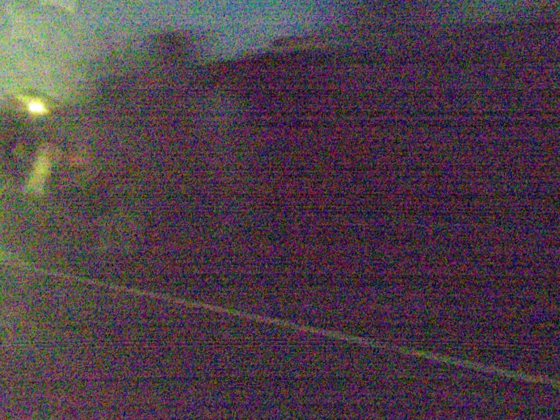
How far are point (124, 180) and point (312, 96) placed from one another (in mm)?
3567

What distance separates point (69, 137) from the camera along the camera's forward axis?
11925mm

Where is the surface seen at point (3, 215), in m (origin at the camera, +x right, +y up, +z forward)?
(-5.42, -0.10, 13.64)

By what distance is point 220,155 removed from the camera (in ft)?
28.1

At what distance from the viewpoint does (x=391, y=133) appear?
6981mm

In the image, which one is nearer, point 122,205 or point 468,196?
point 468,196

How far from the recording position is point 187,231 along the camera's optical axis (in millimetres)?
9027

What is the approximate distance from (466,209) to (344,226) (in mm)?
1219

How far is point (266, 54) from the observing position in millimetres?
7946

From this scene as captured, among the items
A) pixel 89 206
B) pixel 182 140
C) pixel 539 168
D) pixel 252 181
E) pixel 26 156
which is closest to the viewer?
pixel 539 168

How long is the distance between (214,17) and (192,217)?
2.59 metres

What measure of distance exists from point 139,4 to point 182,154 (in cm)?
205

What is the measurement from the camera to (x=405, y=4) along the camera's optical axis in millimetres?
6770

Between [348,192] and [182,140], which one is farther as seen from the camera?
[182,140]

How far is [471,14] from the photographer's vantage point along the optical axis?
6.42 metres

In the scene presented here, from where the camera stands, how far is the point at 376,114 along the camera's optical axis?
23.1 ft

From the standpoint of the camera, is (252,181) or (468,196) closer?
(468,196)

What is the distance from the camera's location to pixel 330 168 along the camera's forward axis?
743cm

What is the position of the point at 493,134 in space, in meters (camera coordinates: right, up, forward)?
(1.92, 0.66, 6.28)

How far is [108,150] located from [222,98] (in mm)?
2472

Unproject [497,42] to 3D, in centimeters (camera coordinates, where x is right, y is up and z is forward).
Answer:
(194, 145, 615)

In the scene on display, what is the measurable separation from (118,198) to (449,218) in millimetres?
5029

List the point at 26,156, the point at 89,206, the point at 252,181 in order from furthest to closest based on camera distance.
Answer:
the point at 26,156, the point at 89,206, the point at 252,181
